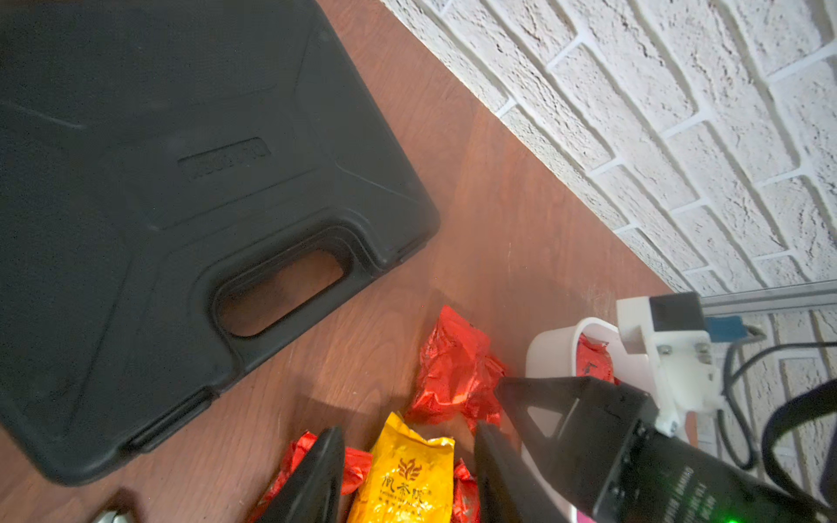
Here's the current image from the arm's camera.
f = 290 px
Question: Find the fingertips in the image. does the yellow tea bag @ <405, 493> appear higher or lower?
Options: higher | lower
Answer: lower

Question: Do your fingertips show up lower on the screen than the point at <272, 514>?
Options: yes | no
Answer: no

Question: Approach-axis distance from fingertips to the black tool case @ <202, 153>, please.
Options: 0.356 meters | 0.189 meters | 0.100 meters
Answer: 0.100 meters

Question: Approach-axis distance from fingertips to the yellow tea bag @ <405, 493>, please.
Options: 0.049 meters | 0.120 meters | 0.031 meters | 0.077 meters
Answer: 0.049 meters

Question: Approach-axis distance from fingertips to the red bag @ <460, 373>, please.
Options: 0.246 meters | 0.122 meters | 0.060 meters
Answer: 0.122 meters

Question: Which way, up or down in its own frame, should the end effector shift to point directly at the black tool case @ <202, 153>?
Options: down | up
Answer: up

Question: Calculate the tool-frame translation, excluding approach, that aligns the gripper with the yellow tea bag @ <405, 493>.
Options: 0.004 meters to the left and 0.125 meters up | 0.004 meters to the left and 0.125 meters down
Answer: 0.004 meters to the left and 0.125 meters down

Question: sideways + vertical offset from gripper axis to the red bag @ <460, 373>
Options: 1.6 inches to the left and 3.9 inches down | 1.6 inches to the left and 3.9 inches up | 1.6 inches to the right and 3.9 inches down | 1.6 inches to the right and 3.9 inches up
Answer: 1.6 inches to the right and 3.9 inches down

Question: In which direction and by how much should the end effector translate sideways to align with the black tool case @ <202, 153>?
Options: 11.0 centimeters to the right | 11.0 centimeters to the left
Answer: 11.0 centimeters to the left

